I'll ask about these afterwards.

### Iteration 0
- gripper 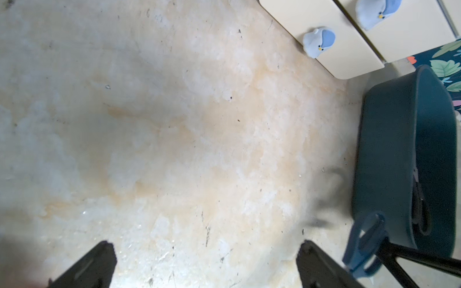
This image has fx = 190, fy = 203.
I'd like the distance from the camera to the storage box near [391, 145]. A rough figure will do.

about 27 centimeters

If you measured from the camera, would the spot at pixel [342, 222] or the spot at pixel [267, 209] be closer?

the spot at pixel [267, 209]


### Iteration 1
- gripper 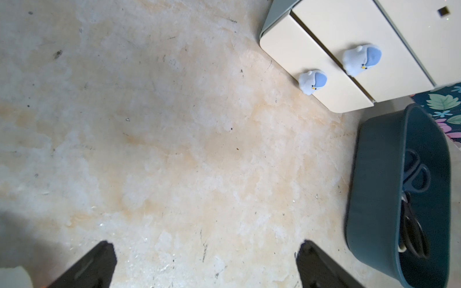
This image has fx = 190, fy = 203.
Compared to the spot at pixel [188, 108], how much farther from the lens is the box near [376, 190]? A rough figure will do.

about 9 centimeters

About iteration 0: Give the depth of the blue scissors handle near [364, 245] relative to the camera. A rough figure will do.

about 21 centimeters

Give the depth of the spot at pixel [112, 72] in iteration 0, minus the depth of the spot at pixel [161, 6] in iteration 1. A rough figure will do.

-5 centimeters

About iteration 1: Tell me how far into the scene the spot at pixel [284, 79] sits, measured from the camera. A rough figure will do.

about 27 centimeters

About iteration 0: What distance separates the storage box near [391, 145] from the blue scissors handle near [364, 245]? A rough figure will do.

about 13 centimeters

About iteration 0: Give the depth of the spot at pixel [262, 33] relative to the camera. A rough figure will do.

about 22 centimeters

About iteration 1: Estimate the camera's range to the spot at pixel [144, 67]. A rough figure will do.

about 18 centimeters

